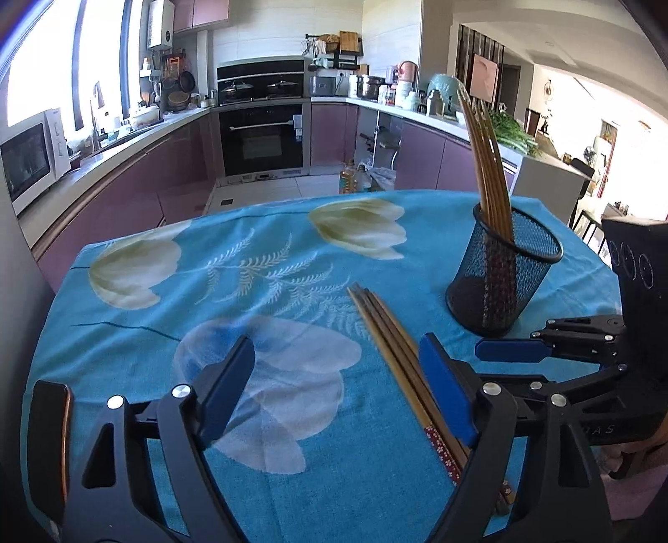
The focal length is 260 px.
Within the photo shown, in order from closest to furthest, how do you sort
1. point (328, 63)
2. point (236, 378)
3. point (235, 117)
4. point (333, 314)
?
point (236, 378), point (333, 314), point (235, 117), point (328, 63)

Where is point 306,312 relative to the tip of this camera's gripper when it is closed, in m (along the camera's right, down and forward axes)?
(-0.026, 0.003, 0.094)

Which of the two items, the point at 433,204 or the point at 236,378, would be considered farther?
the point at 433,204

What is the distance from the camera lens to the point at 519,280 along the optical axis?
16.9 centimetres

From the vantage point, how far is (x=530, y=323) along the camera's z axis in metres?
0.215

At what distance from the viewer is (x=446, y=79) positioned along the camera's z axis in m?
1.261

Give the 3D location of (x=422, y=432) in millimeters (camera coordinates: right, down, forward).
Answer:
(59, 111, 144)

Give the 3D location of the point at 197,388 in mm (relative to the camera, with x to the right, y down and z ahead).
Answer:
(-49, 42, 74)

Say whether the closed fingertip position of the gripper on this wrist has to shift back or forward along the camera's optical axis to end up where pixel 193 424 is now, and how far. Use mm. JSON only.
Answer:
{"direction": "back", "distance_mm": 71}

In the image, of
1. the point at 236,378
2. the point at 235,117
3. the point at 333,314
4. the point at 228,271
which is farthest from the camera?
the point at 235,117

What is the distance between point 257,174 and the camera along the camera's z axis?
2277 mm

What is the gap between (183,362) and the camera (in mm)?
172

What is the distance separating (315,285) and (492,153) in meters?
0.215

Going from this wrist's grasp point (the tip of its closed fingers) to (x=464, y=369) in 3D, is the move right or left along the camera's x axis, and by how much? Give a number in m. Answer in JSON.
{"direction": "right", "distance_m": 0.050}

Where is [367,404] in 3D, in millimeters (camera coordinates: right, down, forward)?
(21, 94, 162)

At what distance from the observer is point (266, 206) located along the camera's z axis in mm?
335

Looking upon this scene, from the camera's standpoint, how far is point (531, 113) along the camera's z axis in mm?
780

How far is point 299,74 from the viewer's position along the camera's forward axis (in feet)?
6.628

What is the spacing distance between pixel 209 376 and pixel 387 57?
2.558 meters

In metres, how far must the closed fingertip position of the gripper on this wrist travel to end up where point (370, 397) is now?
0.071

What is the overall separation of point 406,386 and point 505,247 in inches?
4.94

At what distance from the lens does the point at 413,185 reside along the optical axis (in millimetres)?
1323

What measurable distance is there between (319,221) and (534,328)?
11.32 inches

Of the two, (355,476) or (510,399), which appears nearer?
(510,399)

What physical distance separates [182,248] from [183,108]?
2.570m

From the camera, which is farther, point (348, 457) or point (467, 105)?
point (467, 105)

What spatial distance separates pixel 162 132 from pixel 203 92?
1697 mm
